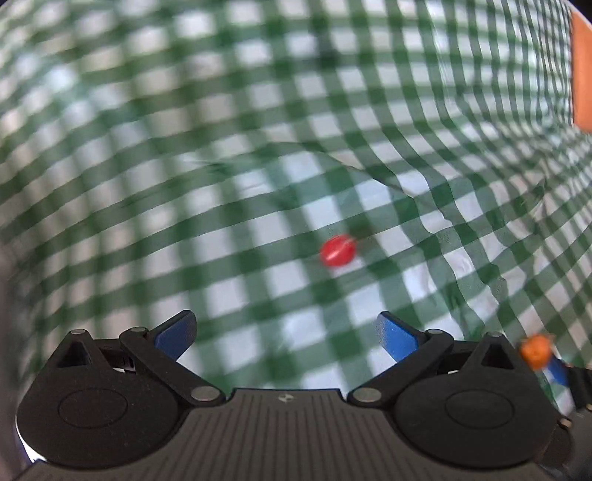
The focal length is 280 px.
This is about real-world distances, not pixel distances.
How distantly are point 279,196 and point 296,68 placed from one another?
0.168 meters

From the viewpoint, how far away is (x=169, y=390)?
0.061 meters

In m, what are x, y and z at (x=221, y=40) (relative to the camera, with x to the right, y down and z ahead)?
(-0.078, -0.241, 0.250)

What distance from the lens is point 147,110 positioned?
0.258m

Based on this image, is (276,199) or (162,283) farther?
(276,199)

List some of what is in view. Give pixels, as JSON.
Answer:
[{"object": "orange panel", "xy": [583, 70]}]

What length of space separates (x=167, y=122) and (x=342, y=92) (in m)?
0.221

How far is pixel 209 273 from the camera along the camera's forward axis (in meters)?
0.268

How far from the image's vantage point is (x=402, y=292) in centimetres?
24.4

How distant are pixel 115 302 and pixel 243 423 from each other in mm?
273

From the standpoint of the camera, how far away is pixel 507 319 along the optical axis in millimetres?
212

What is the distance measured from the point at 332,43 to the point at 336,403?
375mm

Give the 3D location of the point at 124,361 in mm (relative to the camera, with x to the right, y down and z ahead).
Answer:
(-60, 42, 81)

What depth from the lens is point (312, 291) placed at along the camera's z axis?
254 millimetres

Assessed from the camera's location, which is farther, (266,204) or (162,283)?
(266,204)

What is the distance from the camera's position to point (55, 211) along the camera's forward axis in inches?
10.94

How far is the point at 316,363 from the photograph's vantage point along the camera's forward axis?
0.219m

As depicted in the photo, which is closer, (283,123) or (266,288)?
(266,288)
